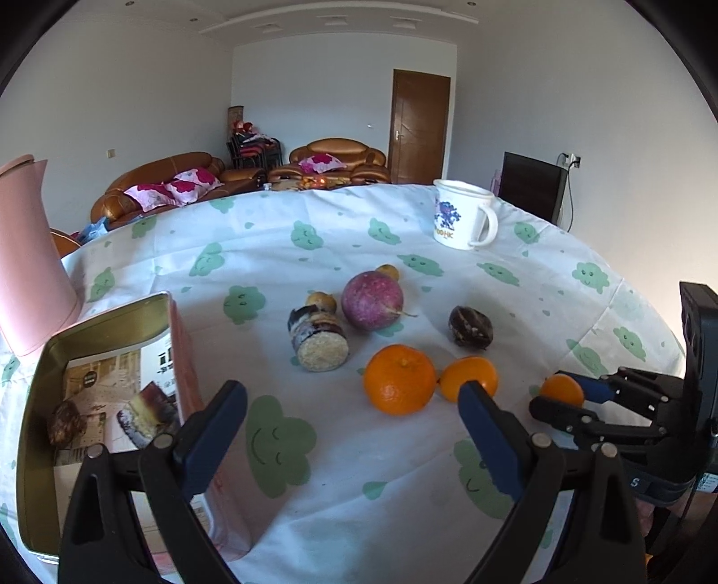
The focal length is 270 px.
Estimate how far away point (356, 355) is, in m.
0.212
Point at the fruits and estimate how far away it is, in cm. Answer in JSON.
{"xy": [400, 385], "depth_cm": 15.4}
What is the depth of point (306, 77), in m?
3.044
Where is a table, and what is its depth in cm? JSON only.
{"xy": [561, 288], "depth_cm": 31.4}
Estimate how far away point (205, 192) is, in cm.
230.6
